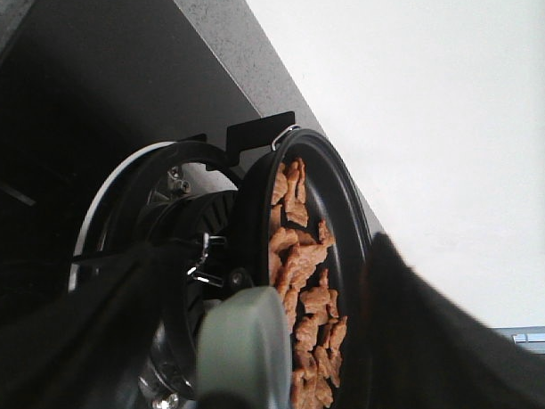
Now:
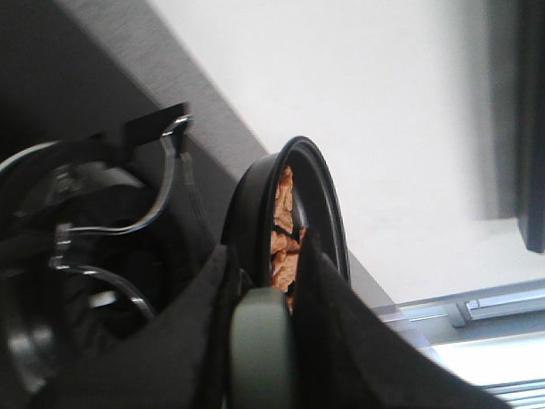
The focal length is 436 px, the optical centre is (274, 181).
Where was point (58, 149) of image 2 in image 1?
[175, 149]
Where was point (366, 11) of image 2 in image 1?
[474, 26]
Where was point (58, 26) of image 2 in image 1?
[177, 26]
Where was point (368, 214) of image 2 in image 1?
[436, 235]
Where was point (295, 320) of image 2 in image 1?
on the gripper
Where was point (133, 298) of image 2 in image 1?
hidden
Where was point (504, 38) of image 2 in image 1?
out of view
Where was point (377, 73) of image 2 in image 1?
[473, 91]
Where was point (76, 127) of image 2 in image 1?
[186, 128]
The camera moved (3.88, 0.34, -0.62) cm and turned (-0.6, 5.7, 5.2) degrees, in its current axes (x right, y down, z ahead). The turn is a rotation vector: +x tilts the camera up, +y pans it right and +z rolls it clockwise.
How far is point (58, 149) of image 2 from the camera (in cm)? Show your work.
Match in image 1: (175, 149)
Lens distortion: small
Without the rotation = (175, 149) rotated by (0.6, -5.7, -5.2) degrees = (125, 155)
Shift in x = 125 - 58 = 67 px
Pixels from centre = 125 - 274 = -149 px
Depth = (focal length * move right - pixels from centre * move ahead) / shift = (436 * 3.88 - (-149) * (-0.62)) / 67 = (1691.68 - 92.38) / 67 = 1599.3 / 67 = 23.9 cm
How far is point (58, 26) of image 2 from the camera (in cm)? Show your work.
Match in image 1: (177, 26)
Lens distortion: small
Without the rotation = (177, 26) rotated by (0.6, -5.7, -5.2) degrees = (115, 28)
Shift in x = 115 - 58 = 57 px
Pixels from centre = 115 - 274 = -159 px
Depth = (focal length * move right - pixels from centre * move ahead) / shift = (436 * 3.88 - (-159) * (-0.62)) / 57 = (1691.68 - 98.58) / 57 = 1593.1 / 57 = 27.9 cm
